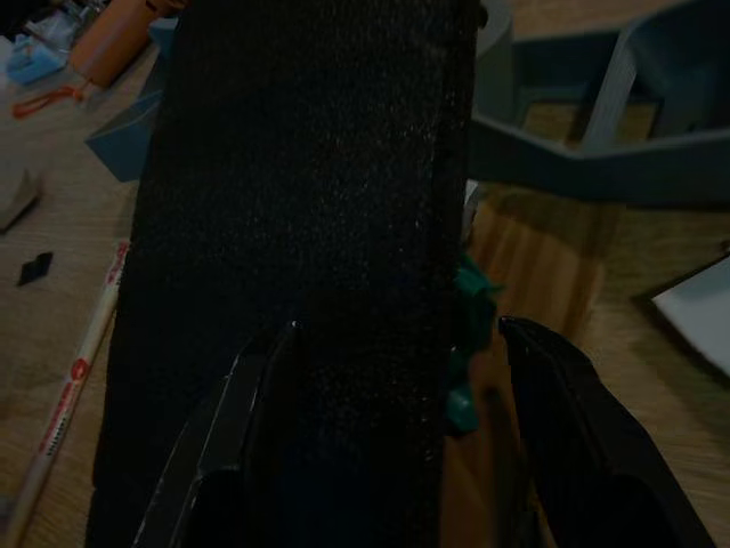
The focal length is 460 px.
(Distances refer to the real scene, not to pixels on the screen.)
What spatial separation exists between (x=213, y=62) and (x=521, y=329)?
13.7 cm

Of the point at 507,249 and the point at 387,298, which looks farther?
the point at 507,249

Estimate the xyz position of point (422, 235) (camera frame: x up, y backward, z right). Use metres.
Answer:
(0.007, -0.099, 0.012)

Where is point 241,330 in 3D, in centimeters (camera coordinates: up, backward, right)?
(-1.7, -12.2, -3.2)

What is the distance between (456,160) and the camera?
10.3 centimetres

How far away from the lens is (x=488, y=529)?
0.111 meters

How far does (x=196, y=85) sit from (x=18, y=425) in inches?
7.75

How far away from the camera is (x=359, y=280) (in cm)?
10.5

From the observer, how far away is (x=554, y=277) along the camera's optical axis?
143 mm

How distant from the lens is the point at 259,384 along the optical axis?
0.263 feet

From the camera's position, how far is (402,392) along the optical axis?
96 mm

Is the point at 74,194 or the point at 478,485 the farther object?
the point at 74,194

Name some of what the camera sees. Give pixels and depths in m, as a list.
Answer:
- small green scrap (467, 343): 0.126 m

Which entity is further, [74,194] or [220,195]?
[74,194]

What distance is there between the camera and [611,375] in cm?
12.4

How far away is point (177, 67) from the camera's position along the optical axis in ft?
0.580

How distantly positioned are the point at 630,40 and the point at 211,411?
0.535 ft
